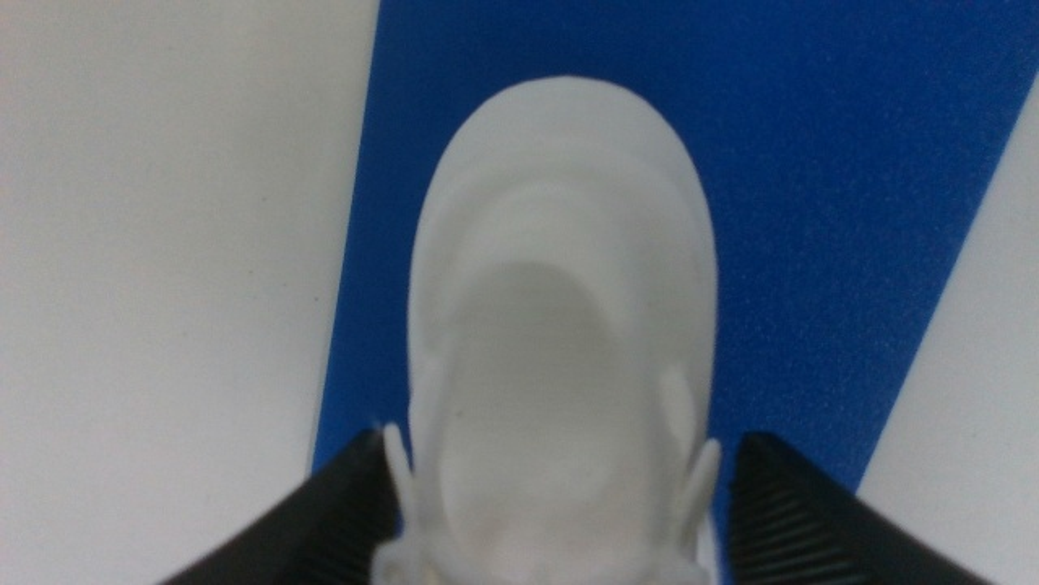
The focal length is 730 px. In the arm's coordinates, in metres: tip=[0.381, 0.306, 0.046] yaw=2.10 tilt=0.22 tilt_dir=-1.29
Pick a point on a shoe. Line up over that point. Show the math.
Shoe: pixel (559, 325)
Going straight down, the gripper lands at: (578, 429)
Gap right in the image ≈ -0.006 m
Gap up in the image ≈ 0.018 m
Image right, in the arm's axes = (cos(yaw), sin(yaw)) = (cos(2.10), sin(2.10)) = (-0.505, 0.863)
Image up, in the arm's axes = (-sin(yaw), cos(yaw)) = (-0.863, -0.505)
Move = gap right × image right + gap up × image up = -0.006 × (-0.505, 0.863) + 0.018 × (-0.863, -0.505) = (-0.013, -0.014) m
Target = tip + move = (0.381, 0.306) + (-0.013, -0.014) = (0.368, 0.292) m
Distance to move = √((-0.013)² + (-0.014)²) = 0.019 m
Already lined up (within 0.02 m)? 0.019 < 0.02, so yes
